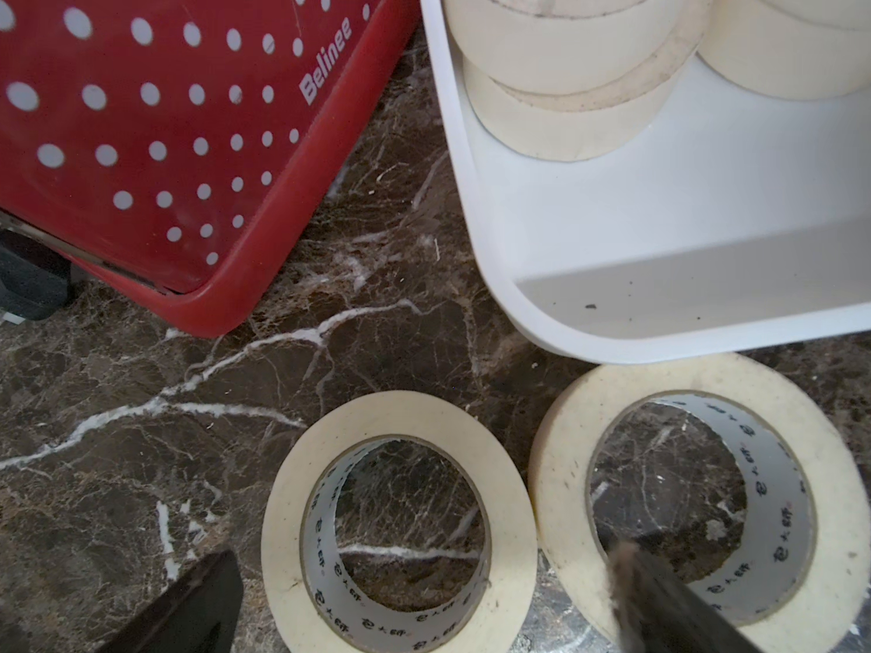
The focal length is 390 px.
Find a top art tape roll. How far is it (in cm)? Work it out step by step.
Location: (369, 649)
Edge pixels: (261, 547), (535, 543)
Span in pixels = sqrt((535 - 261)^2 + (547 - 543)^2) = 274 px
Physical span: about 11.4 cm
Depth = focal length * physical span / span in pixels = 390 * 11.4 / 274 = 16.2 cm
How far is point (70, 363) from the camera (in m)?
0.24
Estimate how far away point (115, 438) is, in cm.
22.6
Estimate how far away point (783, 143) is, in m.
0.20
